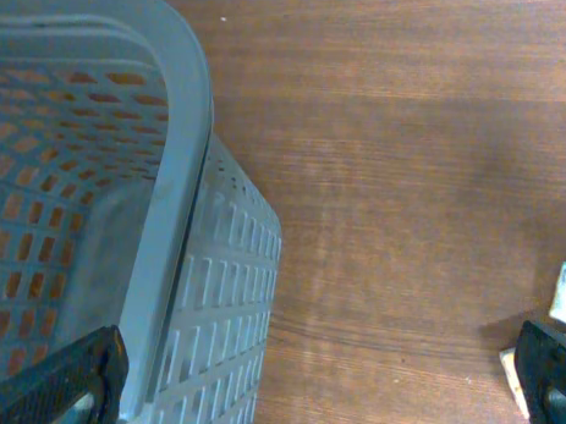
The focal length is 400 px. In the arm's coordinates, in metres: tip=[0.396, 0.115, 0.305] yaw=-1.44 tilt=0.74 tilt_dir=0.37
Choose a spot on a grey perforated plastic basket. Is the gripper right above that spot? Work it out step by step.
Grey perforated plastic basket: at (80, 155)
Spot straight below the gripper: (389, 318)
Error right in the image ≈ -0.283 m
Error up in the image ≈ 0.147 m
Image right, in the arm's axes = (cos(yaw), sin(yaw)) = (cos(-1.44), sin(-1.44)) = (0.130, -0.991)
Image up, in the arm's axes = (-sin(yaw), cos(yaw)) = (0.991, 0.130)
Move = error right × image right + error up × image up = -0.283 × (0.130, -0.991) + 0.147 × (0.991, 0.130) = (0.109, 0.300) m
New position = tip + move = (0.396, 0.115) + (0.109, 0.300) = (0.505, 0.415) m
Length of the move = √(0.109² + 0.300²) = 0.319 m
Lined up (within 0.02 m)? 0.319 ≥ 0.02, so no
